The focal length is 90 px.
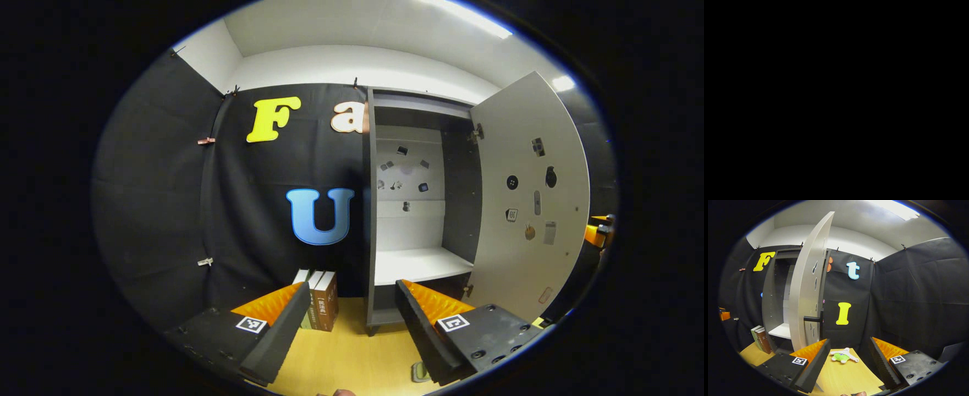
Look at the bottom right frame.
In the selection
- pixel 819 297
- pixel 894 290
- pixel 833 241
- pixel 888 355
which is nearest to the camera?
pixel 888 355

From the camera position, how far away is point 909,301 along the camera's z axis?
0.566 meters

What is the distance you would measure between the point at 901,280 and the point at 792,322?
906 mm

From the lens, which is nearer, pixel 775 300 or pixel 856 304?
pixel 775 300

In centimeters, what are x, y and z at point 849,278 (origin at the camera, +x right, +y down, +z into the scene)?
(14.1, -27.6, 105.8)

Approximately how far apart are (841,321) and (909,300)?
787 mm

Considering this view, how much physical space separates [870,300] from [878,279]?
1.087 feet

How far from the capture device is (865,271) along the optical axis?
114.7cm

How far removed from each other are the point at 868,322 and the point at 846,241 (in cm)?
138.4

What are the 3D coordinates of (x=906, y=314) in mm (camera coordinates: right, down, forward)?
(580, 156, 572)

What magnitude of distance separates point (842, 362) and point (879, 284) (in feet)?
3.421

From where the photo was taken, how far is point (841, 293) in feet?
3.322

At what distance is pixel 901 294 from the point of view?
670 mm

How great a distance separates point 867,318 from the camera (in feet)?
3.626

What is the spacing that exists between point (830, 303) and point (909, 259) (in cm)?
99.8

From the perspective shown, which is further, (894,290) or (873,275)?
(873,275)

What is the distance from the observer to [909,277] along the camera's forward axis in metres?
0.576

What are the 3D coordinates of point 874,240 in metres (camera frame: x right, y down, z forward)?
(0.719, -1.393, 1.336)

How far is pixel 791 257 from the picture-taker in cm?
44.6

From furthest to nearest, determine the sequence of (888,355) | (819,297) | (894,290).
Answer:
(894,290)
(819,297)
(888,355)

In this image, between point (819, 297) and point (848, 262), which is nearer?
point (819, 297)

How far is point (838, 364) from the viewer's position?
20.84 inches

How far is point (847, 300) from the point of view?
1.045 m
